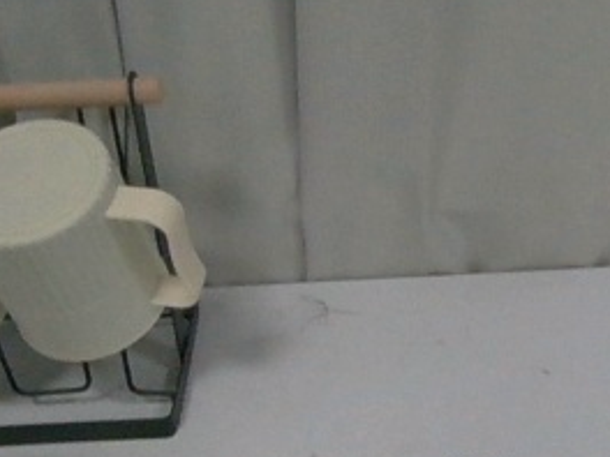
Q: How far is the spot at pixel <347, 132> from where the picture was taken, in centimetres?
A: I'd say 54.8 centimetres.
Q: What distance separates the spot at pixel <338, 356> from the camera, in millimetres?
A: Estimated at 554 millimetres.
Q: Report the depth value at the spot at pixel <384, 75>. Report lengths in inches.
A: 20.6 inches.
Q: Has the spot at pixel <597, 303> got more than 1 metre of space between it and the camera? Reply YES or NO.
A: NO
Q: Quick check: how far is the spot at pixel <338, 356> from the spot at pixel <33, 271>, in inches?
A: Best guess: 8.2 inches.
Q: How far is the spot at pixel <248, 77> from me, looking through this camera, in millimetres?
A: About 527 millimetres.
